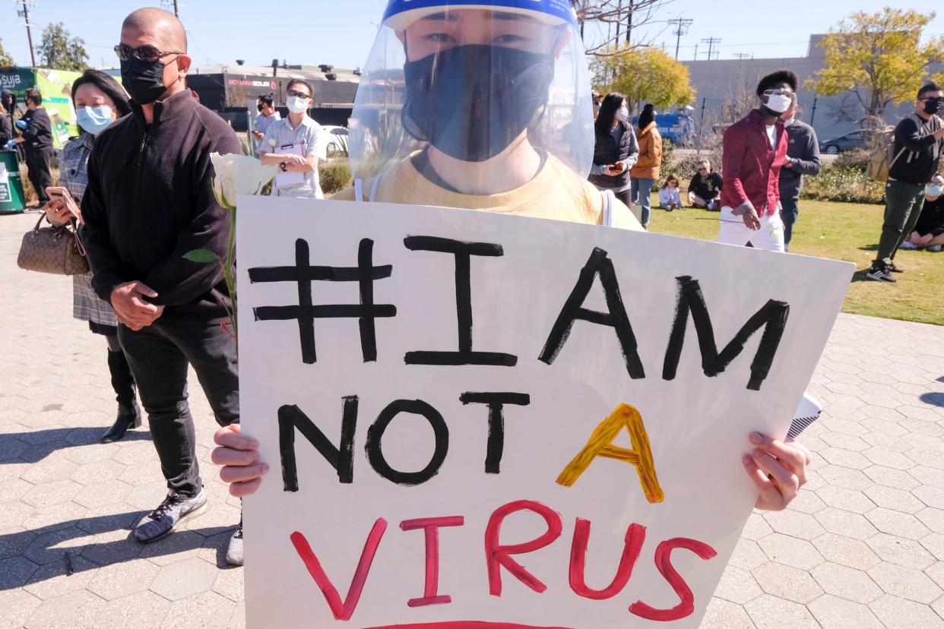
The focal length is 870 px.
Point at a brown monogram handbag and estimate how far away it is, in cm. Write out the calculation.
Pixel: (53, 250)
Endpoints: (20, 244), (88, 260)
Size in pixels = sqrt((88 - 20)^2 + (260 - 244)^2) = 70 px
Physical size: about 25.3 cm
Distance = focal length * physical size / size in pixels = 870 * 25.3 / 70 = 314.4 cm
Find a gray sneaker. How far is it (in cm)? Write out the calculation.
Pixel: (170, 516)
Endpoints: (134, 536), (206, 495)
Size in pixels = sqrt((206 - 134)^2 + (536 - 495)^2) = 83 px
Physical size: about 28.8 cm
Distance = focal length * physical size / size in pixels = 870 * 28.8 / 83 = 301.9 cm
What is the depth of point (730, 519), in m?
1.659
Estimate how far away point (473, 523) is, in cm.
167.8
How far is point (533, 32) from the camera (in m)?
1.703
